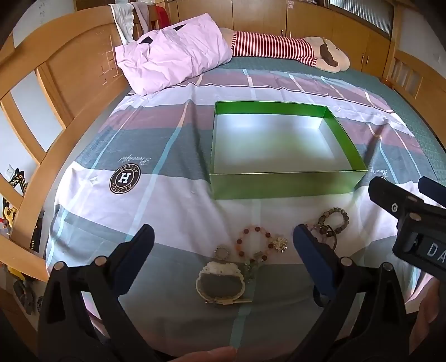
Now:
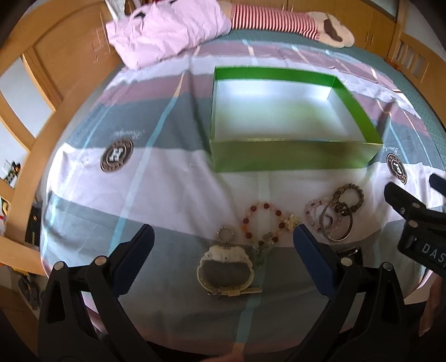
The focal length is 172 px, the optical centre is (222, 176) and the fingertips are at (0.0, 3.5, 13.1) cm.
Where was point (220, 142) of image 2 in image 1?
[219, 175]
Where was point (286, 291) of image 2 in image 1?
[274, 301]
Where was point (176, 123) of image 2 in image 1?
[179, 152]
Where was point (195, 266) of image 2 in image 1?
[194, 279]
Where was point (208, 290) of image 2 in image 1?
[206, 299]
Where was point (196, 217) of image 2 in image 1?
[197, 238]
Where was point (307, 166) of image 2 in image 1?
[296, 193]
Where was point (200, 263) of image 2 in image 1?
[199, 275]
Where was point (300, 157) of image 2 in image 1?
[288, 186]
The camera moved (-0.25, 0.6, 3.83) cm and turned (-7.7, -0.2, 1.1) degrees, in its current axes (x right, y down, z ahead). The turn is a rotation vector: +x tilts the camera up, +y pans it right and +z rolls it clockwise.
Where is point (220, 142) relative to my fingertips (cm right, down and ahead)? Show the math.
Same point in image 1: (219, 175)
Lens distortion: small
With the camera's turn undone = (219, 175) rotated by (7.7, 0.2, -1.1) degrees = (219, 152)
Disparity in y = 152 − 142 = 10 px
Pixels from centre = 152 − 176 = -24 px
Depth = (focal length × move down − pixels from centre × move ahead) ÷ disparity = (172 × 0.6 − (-24) × 3.83) ÷ 10 = (103.2 − (-91.92)) ÷ 10 = 195.12 ÷ 10 = 19.5 cm
Right of the camera = (x − centre x) × depth ÷ focal length = (220 − 222) × 19.5 ÷ 172 = -0.2 cm
Down from the camera = (y − centre y) × depth ÷ focal length = (142 − 176) × 19.5 ÷ 172 = -3.9 cm
Offset = (right, down, depth) − fingertips = (-0.2, -3.9, 19.5) − (0.0, 3.5, 13.1) = (-0.2, -7.4, 6.4) cm
Between the fingers? no
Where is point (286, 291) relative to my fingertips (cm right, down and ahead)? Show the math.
Same point in image 1: (274, 301)
Lens distortion: too large to triangulate
Estimated depth ≈ 16.6 cm
Right of the camera ≈ 7.8 cm
Down from the camera ≈ 14.1 cm
Offset = (right, down, depth) − fingertips = (7.8, 14.1, 16.6) − (0.0, 3.5, 13.1) = (7.8, 10.6, 3.5) cm
Between the fingers? no
